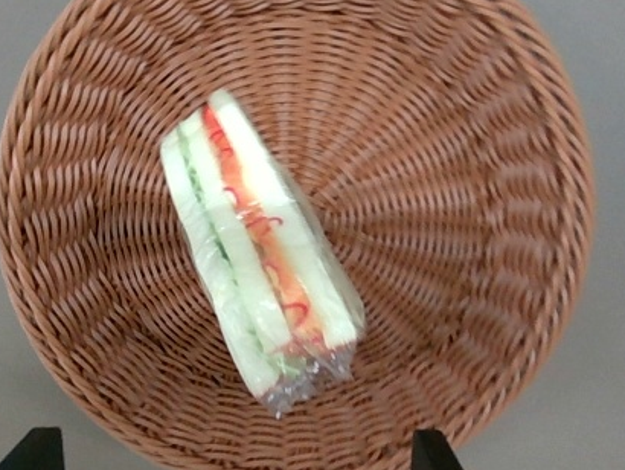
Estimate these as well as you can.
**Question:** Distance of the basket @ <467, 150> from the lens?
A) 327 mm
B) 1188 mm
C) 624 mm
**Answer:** A

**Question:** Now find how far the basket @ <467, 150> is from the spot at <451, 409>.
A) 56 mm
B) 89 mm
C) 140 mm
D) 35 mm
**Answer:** C

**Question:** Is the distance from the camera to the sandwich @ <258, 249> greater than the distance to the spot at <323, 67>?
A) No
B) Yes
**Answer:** A

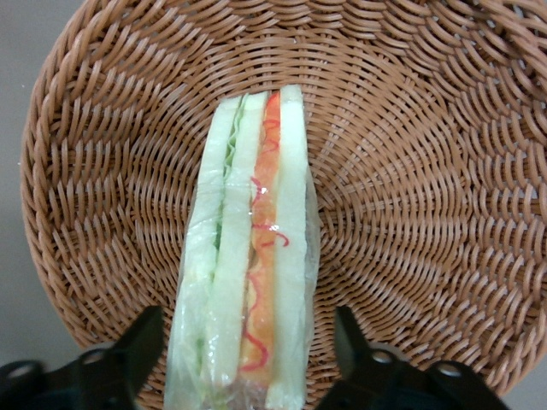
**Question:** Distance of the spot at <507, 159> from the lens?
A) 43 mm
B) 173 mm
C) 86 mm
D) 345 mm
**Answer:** B

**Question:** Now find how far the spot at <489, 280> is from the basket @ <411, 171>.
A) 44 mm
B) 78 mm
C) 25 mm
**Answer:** B

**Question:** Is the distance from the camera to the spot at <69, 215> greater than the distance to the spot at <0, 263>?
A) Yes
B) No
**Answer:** B

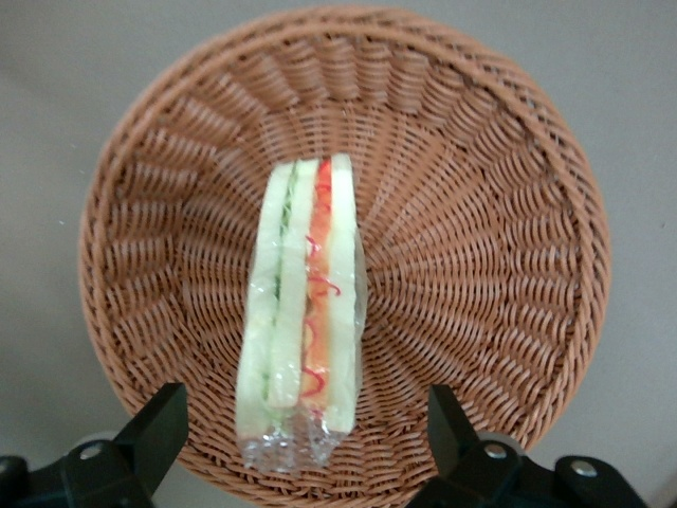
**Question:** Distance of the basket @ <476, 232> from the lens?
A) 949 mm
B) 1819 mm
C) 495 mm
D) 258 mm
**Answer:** D

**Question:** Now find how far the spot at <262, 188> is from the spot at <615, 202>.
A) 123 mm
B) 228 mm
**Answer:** B

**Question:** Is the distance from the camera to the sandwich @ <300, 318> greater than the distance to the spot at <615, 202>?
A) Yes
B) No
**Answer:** B

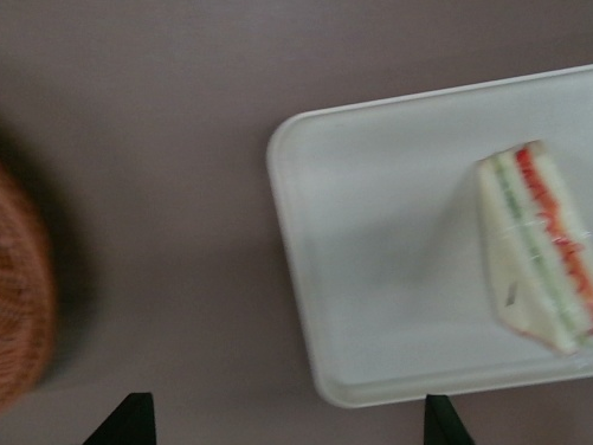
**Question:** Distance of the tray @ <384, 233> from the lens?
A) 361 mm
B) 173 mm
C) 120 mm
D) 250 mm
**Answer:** A

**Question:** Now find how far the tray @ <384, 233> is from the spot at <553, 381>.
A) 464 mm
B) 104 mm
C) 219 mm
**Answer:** C

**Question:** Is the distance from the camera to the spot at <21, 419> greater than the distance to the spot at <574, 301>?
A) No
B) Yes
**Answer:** B

